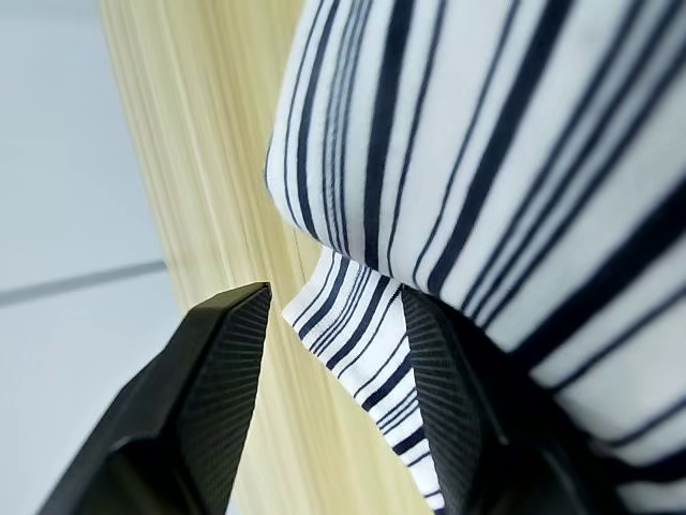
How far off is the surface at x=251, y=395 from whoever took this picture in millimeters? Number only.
84
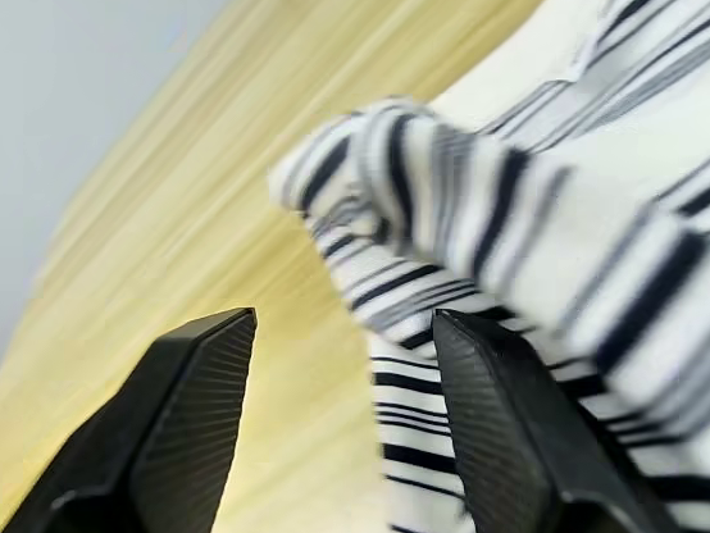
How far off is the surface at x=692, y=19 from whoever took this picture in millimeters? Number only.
105
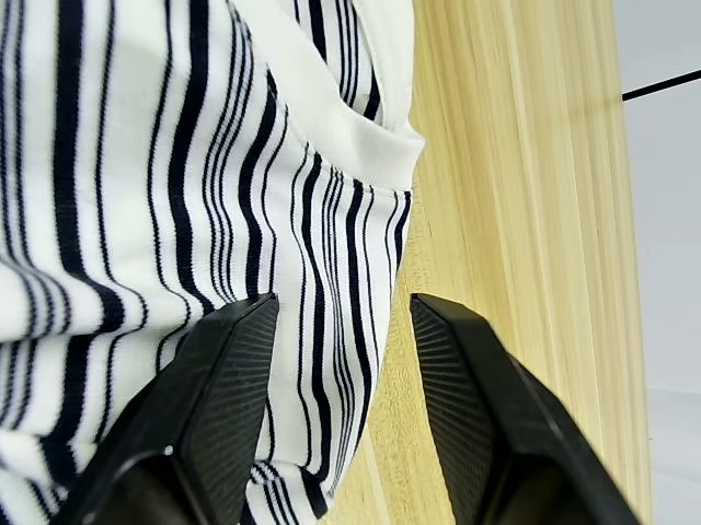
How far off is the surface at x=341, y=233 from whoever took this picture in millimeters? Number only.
125
